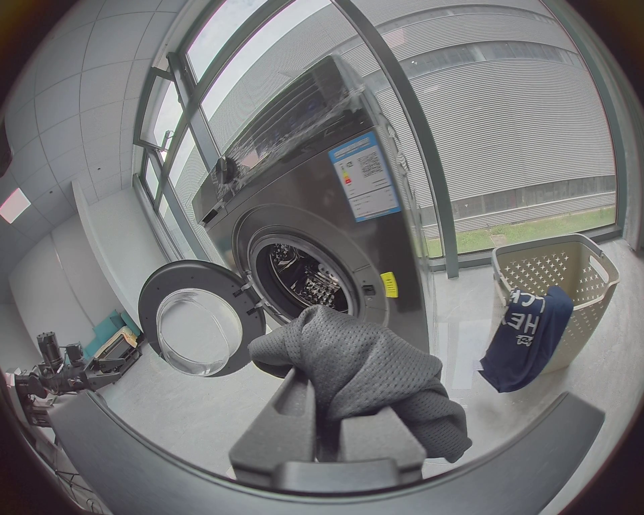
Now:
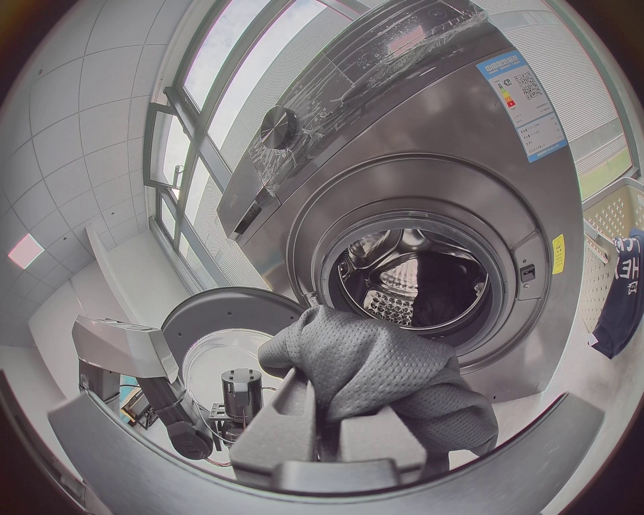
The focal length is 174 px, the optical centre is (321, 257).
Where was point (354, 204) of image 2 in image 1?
[265, 224]
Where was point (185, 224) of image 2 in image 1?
[168, 186]
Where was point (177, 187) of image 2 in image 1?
[165, 150]
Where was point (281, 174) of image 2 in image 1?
[227, 197]
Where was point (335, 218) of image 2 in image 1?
[257, 229]
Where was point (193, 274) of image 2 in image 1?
[169, 234]
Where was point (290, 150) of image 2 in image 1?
[230, 186]
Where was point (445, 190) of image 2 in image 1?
[309, 229]
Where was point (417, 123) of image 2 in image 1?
[291, 188]
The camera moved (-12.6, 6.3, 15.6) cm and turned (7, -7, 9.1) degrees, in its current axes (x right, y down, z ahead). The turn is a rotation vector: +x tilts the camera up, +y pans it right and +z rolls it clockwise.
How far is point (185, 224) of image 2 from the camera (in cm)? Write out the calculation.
Same point in image 1: (168, 186)
Lens distortion: too large to triangulate
Depth by eye ~ 223.3 cm
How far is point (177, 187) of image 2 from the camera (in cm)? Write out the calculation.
Same point in image 1: (165, 150)
Lens distortion: too large to triangulate
Depth by eye ~ 181.8 cm
